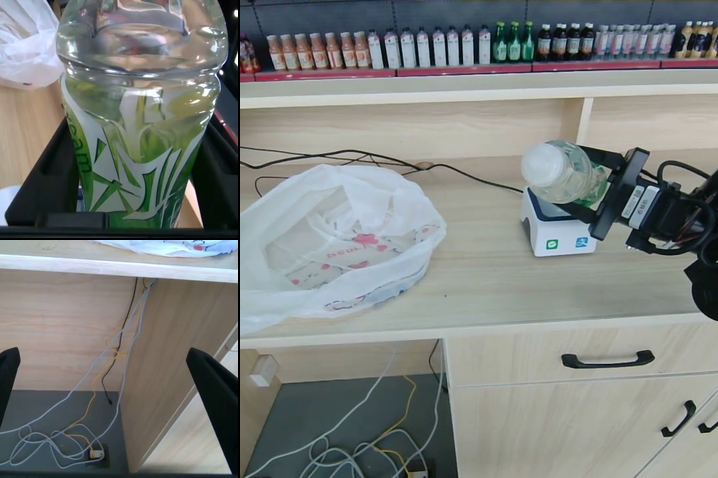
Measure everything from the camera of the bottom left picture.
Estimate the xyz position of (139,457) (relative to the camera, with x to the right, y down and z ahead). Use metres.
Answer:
(0.082, 0.393, 0.901)

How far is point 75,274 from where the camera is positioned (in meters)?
0.793

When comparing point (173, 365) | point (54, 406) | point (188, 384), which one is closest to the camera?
point (188, 384)

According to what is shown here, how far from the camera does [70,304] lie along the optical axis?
87.0 centimetres

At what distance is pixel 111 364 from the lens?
3.731 ft

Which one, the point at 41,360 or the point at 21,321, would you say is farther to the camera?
the point at 41,360

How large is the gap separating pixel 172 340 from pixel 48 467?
2.683 feet

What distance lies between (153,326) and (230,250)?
1.496 ft

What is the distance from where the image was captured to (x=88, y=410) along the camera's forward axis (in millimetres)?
1201

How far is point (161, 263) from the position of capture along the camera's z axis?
28.5 centimetres

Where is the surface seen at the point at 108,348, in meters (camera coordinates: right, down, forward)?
(-0.052, -0.051, 1.052)

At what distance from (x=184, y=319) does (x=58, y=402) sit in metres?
0.854

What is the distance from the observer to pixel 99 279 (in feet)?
2.684

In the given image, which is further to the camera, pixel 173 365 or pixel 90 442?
pixel 90 442

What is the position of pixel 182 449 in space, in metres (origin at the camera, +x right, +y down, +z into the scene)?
(0.209, 0.302, 0.772)

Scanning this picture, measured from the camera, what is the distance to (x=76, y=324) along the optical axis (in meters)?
0.940

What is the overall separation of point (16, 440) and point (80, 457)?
0.328 metres

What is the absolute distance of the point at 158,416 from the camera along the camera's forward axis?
0.739 m

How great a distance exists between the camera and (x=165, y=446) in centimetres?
74.3

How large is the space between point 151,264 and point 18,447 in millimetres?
1058

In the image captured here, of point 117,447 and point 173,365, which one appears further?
point 117,447

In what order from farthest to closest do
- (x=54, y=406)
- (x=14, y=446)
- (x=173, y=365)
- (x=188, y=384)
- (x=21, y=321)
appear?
(x=54, y=406), (x=14, y=446), (x=21, y=321), (x=173, y=365), (x=188, y=384)
